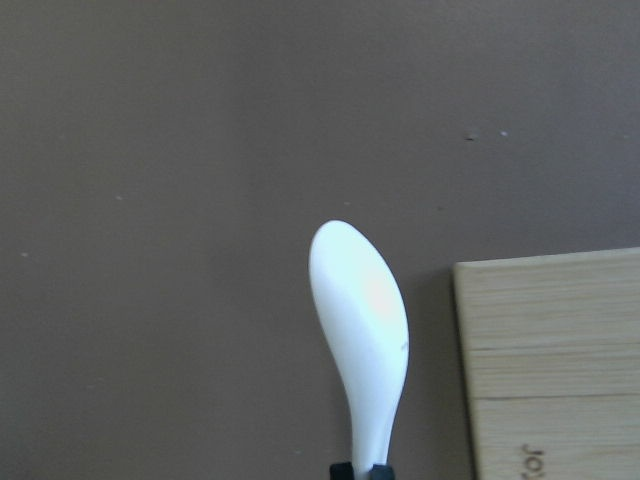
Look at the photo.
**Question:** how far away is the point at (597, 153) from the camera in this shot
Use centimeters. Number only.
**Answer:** 23

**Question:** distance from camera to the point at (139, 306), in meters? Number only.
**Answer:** 0.28

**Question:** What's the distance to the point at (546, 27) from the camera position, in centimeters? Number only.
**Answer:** 23

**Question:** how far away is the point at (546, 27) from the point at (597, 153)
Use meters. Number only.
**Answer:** 0.07

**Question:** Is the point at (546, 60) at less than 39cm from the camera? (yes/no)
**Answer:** yes

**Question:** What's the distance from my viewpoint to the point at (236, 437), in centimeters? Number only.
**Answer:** 26

